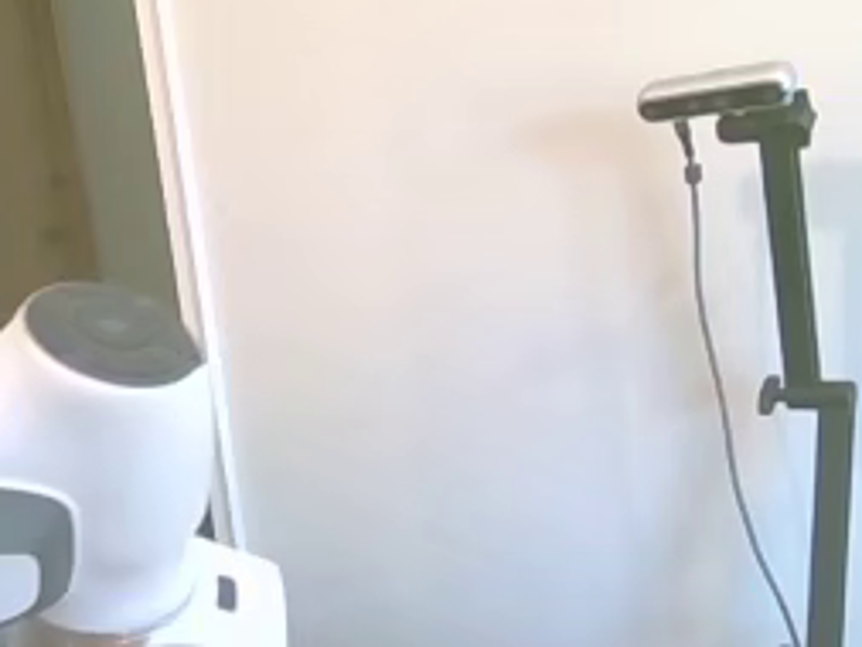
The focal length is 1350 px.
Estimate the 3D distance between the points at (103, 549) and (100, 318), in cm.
9.3
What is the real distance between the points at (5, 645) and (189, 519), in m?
0.12
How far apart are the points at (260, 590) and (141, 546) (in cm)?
10.3
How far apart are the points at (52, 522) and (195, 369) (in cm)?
8.2
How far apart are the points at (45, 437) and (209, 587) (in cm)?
14.5
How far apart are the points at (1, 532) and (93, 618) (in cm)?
8.3
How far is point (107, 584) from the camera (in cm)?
55.9
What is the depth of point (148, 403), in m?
0.51
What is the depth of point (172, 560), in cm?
57.1
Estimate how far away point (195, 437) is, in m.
0.53
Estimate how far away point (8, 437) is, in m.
0.50
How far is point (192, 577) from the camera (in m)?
0.59
